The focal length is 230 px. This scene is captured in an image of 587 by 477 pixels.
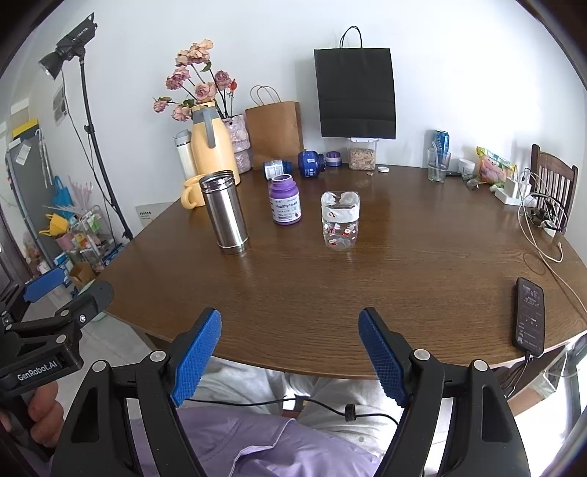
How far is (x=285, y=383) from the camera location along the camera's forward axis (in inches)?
14.58

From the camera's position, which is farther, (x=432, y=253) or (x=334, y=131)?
(x=334, y=131)

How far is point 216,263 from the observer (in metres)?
0.405

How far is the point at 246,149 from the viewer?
0.822 meters

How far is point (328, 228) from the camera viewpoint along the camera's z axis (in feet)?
1.217

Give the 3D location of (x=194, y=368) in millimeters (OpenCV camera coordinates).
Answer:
(-37, 46, 72)

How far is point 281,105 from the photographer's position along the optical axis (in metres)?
0.690

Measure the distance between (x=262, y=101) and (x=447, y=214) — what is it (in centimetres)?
75.2

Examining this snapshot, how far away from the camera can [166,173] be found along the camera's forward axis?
1.057 meters

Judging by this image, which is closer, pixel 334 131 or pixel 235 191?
pixel 235 191

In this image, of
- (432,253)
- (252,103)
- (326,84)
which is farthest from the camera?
(252,103)

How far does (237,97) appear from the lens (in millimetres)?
739

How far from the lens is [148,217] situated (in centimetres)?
130.6

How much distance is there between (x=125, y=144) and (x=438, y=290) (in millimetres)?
1577

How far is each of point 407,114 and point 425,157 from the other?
0.188 meters

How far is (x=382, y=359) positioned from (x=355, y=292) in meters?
0.240

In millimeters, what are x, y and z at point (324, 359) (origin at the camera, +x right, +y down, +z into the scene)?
(38, 125, 233)
